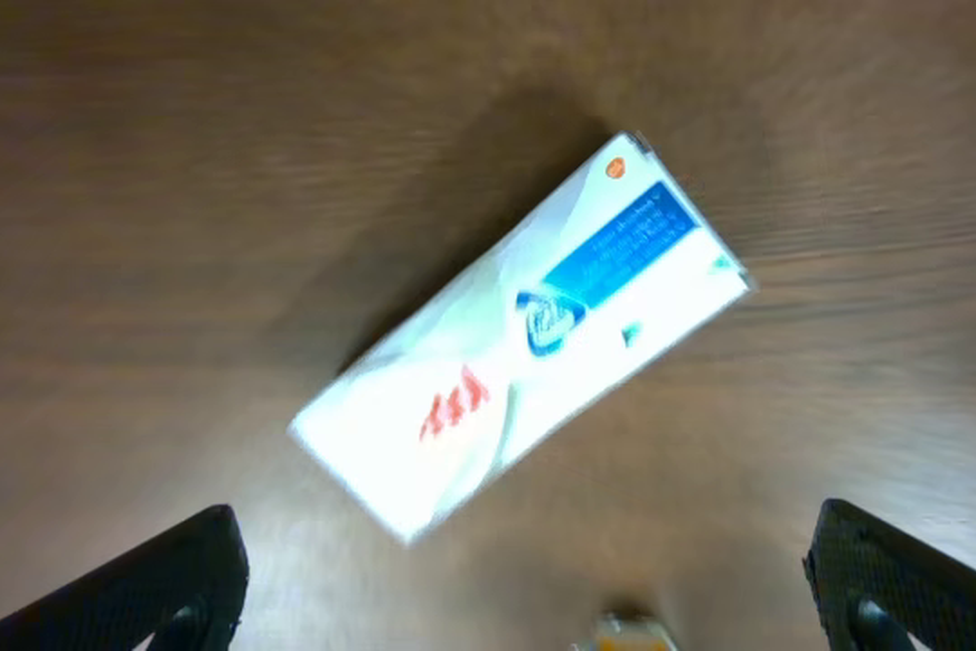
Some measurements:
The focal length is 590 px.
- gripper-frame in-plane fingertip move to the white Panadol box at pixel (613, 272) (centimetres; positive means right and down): +2, -2
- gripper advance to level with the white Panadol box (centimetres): 6
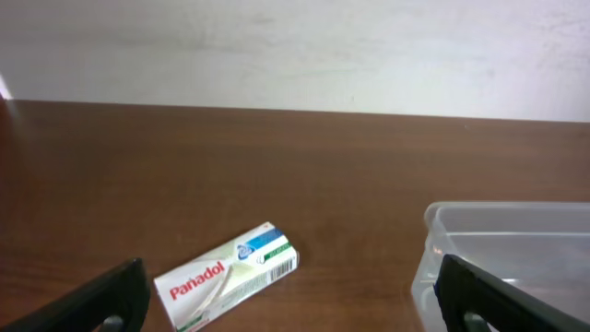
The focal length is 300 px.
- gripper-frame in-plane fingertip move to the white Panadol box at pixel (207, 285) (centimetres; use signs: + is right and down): -7, +13
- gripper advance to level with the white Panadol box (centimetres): 11
